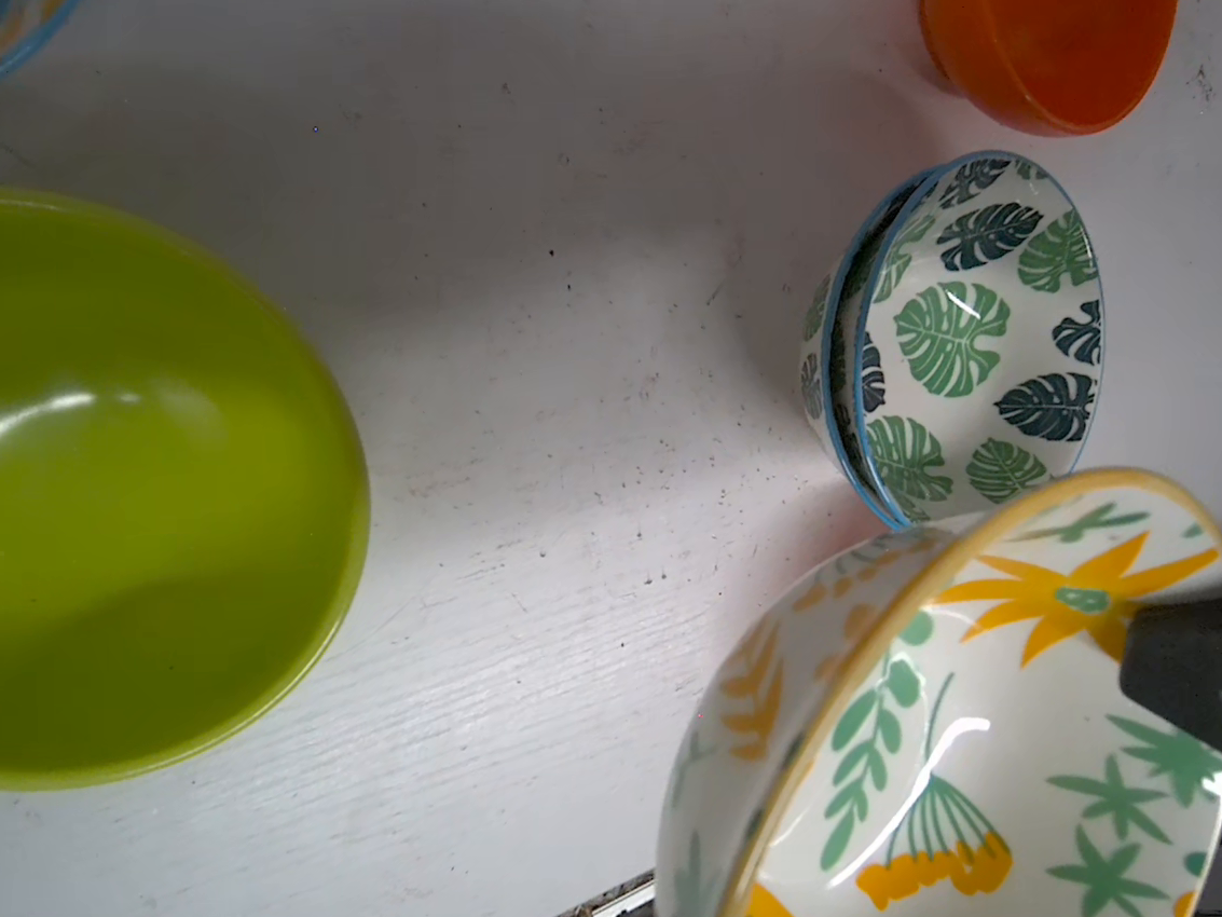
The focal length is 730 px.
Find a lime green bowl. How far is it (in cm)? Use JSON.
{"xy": [25, 471], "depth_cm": 17.5}
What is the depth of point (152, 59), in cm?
18.3
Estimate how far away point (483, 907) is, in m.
0.26
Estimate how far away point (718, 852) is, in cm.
7.9
